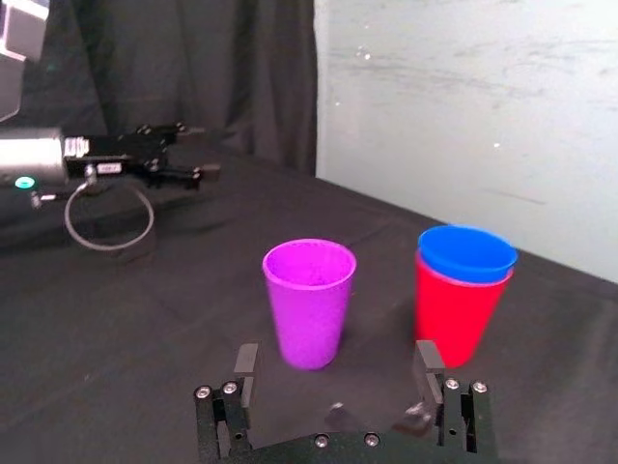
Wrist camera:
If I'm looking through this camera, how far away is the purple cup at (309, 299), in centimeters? 24.1
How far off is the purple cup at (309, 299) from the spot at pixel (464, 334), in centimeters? 11.6
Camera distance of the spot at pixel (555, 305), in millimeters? 354
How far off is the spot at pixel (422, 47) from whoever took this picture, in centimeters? 74.3
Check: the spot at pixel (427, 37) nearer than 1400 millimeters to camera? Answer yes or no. Yes.
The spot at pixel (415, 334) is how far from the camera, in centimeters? 31.8
